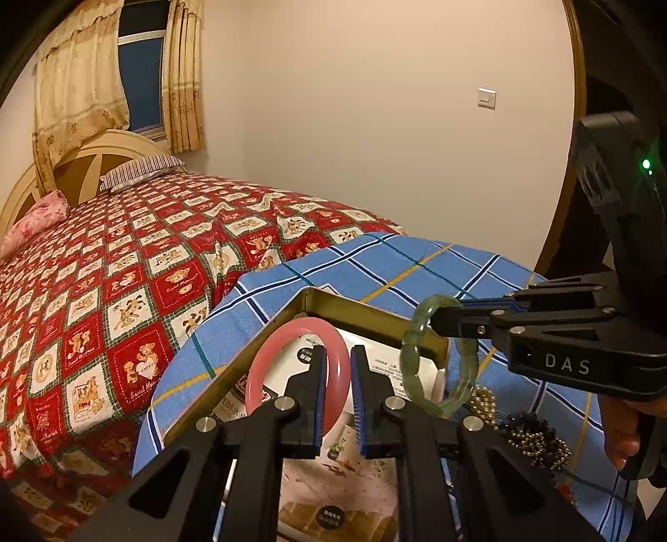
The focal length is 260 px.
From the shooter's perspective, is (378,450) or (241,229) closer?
(378,450)

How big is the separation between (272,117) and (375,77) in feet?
3.058

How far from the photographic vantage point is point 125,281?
323mm

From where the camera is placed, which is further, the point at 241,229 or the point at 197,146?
the point at 197,146

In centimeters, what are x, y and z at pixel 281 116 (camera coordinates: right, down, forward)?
(-40.6, -127.5, 157.1)

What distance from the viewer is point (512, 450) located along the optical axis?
0.048 meters

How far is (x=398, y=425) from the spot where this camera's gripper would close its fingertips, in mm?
64

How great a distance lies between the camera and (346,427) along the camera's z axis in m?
0.180

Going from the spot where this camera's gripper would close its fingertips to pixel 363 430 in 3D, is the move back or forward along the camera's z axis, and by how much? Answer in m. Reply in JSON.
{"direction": "back", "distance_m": 0.060}

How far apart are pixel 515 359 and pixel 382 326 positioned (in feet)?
0.544

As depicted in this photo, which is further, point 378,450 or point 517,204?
point 517,204

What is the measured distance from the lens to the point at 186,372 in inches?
7.97

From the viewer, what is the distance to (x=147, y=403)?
20.6cm

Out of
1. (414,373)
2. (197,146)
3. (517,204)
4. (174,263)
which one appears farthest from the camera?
(197,146)

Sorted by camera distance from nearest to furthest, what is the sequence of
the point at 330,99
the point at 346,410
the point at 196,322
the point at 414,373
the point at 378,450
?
the point at 378,450
the point at 414,373
the point at 346,410
the point at 196,322
the point at 330,99

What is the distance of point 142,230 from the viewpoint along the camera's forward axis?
538 mm

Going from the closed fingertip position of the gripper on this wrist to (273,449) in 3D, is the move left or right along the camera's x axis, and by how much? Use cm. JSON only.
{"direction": "left", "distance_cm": 1.7}

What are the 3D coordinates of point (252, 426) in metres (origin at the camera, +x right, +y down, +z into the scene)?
(-0.025, 0.042, 0.066)

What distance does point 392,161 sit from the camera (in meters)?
1.267

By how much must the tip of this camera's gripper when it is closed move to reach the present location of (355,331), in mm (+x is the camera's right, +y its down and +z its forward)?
(20, 10, 132)

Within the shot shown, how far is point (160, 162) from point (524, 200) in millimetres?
2148

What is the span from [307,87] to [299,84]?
0.307ft

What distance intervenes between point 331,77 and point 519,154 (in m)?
1.164

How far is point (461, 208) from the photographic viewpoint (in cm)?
114.7

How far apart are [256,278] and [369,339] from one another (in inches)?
6.34

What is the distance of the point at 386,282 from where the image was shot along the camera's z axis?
33.4 centimetres

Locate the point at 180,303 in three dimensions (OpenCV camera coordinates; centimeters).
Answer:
(-21.1, 2.1, 30.2)
